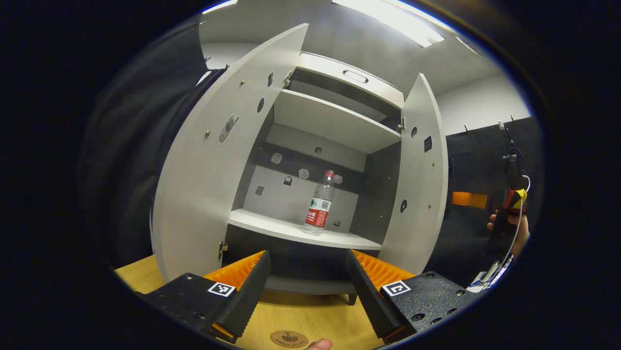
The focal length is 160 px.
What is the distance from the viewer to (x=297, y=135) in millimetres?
693

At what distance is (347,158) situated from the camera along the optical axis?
0.74m

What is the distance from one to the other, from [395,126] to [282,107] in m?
0.47

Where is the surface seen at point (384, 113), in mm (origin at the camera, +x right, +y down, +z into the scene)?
(353, -340, 606)

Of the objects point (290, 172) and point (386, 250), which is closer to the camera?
point (386, 250)

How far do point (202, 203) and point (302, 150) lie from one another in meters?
0.55

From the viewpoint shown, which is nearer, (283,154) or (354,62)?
(283,154)

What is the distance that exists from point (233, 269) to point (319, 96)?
2.473ft

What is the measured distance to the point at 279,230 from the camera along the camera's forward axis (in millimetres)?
415

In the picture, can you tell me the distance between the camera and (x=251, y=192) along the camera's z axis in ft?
2.03

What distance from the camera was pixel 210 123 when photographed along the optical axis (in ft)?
0.49

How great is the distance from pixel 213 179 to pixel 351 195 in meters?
0.63

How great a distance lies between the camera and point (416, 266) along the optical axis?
0.26 metres

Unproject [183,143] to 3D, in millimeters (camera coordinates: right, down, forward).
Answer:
(-124, -38, 111)

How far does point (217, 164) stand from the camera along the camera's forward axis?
209mm

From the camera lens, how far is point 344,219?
0.71 meters

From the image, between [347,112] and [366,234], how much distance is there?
0.53 metres

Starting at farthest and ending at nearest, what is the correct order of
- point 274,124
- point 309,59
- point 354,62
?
point 354,62, point 274,124, point 309,59

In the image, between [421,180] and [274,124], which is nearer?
[421,180]

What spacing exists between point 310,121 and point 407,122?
0.39m

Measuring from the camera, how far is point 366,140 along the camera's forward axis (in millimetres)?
625

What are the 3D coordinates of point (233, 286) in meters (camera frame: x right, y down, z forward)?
(-0.052, 0.085, 0.072)

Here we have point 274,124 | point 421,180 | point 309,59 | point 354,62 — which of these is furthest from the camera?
point 354,62
